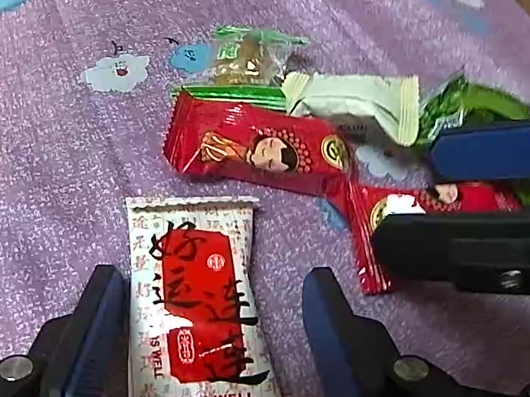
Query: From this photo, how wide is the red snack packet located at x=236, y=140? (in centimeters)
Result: 2.5
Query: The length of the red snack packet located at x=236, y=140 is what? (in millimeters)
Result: 59
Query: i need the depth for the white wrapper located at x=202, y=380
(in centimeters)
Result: 10.9
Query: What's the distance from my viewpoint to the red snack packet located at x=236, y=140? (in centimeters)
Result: 14.6
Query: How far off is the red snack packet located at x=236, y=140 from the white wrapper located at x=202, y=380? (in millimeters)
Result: 73
